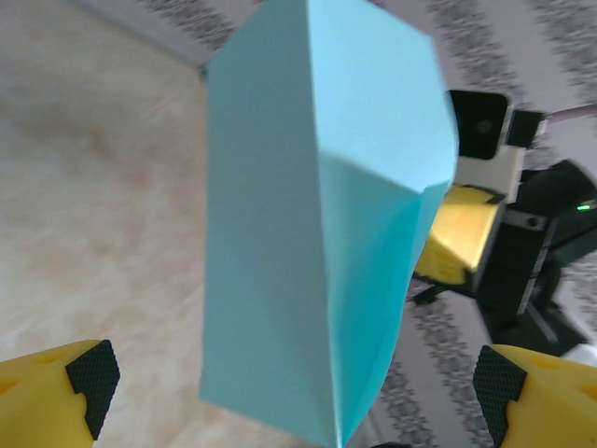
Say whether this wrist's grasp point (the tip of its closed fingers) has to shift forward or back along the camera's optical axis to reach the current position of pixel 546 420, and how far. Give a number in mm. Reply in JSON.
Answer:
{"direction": "back", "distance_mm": 25}

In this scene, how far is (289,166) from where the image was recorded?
143 millimetres

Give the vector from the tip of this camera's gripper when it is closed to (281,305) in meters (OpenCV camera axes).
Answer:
(-0.005, -0.004, 0.050)

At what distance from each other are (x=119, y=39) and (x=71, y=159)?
280 millimetres

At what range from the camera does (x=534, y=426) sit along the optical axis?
0.238ft

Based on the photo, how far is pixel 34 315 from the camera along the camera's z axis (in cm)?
29.0

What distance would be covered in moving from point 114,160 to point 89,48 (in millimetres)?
174

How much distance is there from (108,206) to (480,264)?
1.216 feet

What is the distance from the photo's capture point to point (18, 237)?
0.994 ft

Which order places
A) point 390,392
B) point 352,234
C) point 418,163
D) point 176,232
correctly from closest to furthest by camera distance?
point 352,234, point 418,163, point 176,232, point 390,392

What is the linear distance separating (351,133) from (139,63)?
1.825 feet

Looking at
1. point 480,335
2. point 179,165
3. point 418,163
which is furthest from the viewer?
point 480,335

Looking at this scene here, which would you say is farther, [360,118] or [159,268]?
[159,268]

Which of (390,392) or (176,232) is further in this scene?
(390,392)

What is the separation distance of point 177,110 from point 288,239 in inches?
21.83

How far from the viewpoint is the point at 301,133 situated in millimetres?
141

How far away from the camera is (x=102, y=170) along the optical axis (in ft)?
1.363

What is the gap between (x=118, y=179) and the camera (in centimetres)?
43.1

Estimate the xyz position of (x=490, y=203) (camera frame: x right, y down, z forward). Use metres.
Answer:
(0.101, -0.012, 0.186)

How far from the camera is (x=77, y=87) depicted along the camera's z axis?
1.432ft

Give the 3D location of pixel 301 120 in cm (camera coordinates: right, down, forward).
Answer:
(0.4, -4.1, 14.2)

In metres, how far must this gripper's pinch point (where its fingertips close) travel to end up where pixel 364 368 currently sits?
0.049

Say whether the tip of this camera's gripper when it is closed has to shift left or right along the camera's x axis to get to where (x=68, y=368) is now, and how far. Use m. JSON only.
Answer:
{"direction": "left", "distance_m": 0.048}

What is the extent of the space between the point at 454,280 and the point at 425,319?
568 mm

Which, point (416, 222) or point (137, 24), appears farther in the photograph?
point (137, 24)

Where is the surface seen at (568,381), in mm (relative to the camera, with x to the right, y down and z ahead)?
(53, 30, 70)

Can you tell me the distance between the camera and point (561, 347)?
29.0 centimetres
